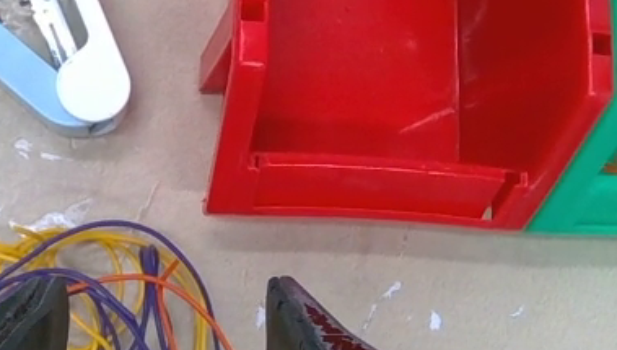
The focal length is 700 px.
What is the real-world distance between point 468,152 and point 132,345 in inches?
6.03

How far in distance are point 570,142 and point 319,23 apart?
0.11 metres

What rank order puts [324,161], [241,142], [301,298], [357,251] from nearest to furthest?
[301,298]
[241,142]
[324,161]
[357,251]

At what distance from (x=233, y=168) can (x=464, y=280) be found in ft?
0.40

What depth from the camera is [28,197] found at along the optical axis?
24.8 cm

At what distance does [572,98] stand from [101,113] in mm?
155

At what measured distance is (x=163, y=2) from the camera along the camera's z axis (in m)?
0.27

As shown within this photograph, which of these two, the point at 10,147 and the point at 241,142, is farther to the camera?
the point at 10,147

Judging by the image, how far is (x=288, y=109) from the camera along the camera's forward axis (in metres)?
0.28

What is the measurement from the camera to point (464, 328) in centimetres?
29.6

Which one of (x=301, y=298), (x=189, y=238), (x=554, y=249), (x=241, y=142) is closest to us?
(x=301, y=298)

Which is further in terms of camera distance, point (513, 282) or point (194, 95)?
point (513, 282)

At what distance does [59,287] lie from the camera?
128 mm

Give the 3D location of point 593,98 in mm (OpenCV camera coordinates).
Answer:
(87, -24, 233)

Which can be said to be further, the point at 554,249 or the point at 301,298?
the point at 554,249

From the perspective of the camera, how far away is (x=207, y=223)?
0.27 m

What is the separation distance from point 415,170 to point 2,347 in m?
0.18

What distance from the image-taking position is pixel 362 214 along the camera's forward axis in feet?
0.84

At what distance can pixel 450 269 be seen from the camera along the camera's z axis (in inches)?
11.70

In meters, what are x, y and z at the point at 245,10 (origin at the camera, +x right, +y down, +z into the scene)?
(-0.019, -0.047, 0.202)

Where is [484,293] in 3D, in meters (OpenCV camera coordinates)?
(0.070, 0.049, 0.300)

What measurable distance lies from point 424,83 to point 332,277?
89mm

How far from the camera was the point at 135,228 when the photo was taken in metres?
0.26
